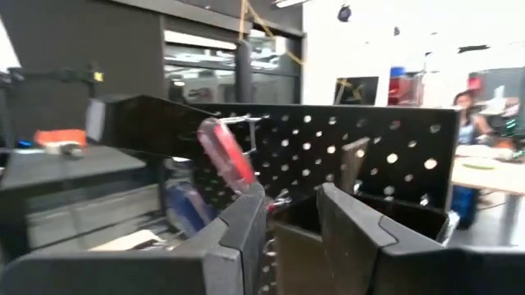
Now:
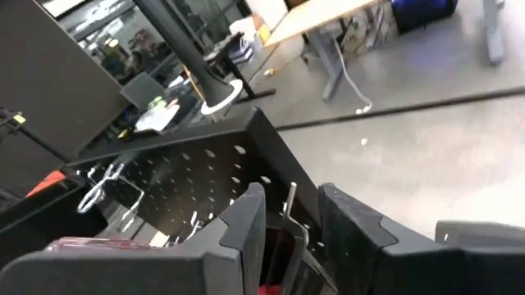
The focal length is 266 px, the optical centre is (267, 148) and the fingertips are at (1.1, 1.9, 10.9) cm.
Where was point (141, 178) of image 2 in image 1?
[266, 137]
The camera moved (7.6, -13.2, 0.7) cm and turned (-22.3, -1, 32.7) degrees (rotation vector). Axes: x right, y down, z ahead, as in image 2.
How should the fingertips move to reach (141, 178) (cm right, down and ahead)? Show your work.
Match in image 1: (266, 137)
Lens distortion: small
With the camera's turn undone = (266, 137) rotated by (22.3, 1, -32.7) degrees = (233, 33)
Shift in y = 33 - 178 = -145 px
Pixels from centre = 33 - 148 = -115 px
Depth = (focal length × move down - pixels from centre × move ahead) / shift = (266 × (-13.2) - (-115) × 0.7) / (-145) = (-3511.2 - (-80.5)) / (-145) = -3430.7 / (-145) = 23.7 cm
Right of the camera = (x - centre x) × depth / focal length = (141 - 267) × 23.7 / 266 = -11.2 cm
Down from the camera = (y - centre y) × depth / focal length = (178 - 148) × 23.7 / 266 = 2.7 cm
Offset = (right, down, depth) - fingertips = (-11.2, 2.7, 23.7) - (1.1, 1.9, 10.9) = (-12.3, 0.8, 12.8) cm
Between the fingers? no
